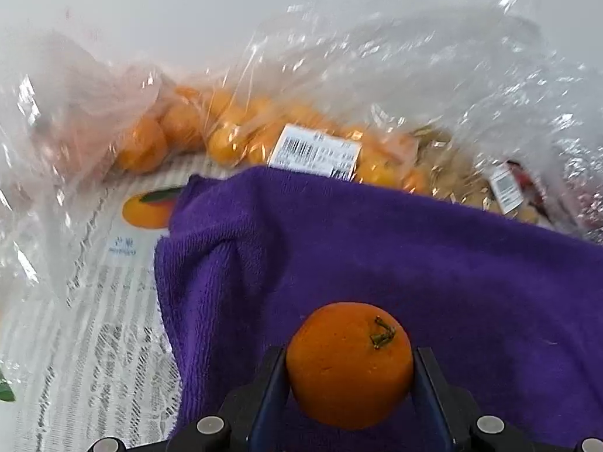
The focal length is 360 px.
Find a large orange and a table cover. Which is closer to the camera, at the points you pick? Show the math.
Large orange: pixel (348, 365), depth ~ 10.2 cm
Table cover: pixel (63, 327), depth ~ 13.4 cm
Depths: 10.2 < 13.4
Answer: large orange
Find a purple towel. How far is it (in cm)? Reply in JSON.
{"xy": [413, 256], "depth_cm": 22.5}
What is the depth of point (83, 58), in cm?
14.5
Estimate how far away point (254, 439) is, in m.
0.074
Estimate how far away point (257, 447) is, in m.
0.074
